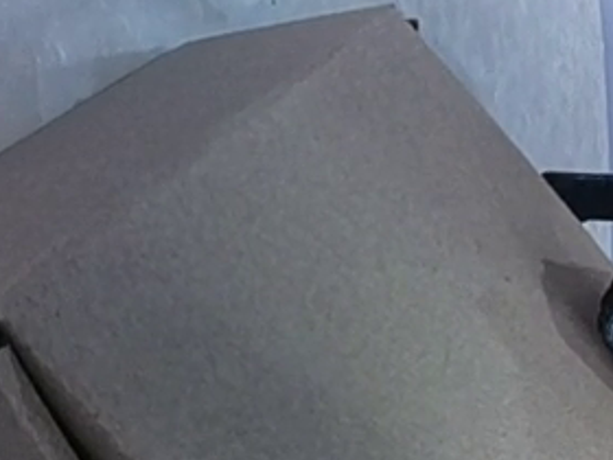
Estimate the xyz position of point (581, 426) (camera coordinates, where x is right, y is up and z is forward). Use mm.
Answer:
(48, -35, 127)

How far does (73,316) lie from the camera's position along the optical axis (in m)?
0.08

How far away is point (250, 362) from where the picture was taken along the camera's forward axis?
95 millimetres

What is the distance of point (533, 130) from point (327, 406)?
0.36 metres

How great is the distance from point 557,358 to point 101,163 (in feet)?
0.27

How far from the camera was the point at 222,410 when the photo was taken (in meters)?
0.09

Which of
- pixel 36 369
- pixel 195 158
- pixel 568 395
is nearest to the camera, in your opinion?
pixel 36 369

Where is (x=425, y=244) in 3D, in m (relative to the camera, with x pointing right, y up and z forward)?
(0.019, -0.002, 0.124)

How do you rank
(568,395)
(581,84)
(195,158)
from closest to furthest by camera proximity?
(195,158) → (568,395) → (581,84)

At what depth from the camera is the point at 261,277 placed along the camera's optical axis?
0.333 feet

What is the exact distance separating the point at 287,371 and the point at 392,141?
4.9cm

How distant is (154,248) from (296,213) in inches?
0.96

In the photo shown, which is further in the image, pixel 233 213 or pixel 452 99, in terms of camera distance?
pixel 452 99

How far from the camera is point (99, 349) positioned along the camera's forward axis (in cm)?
8.3

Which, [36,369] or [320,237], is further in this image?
[320,237]

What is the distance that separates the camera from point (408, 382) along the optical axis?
10.9 cm

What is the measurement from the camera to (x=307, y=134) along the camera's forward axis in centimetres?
11.8

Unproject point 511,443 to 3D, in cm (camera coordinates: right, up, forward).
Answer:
(3.2, -3.4, 11.5)

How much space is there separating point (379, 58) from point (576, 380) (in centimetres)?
6.8

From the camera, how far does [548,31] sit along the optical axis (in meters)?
0.46

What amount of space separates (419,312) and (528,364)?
0.98 inches

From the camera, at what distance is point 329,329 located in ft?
0.34
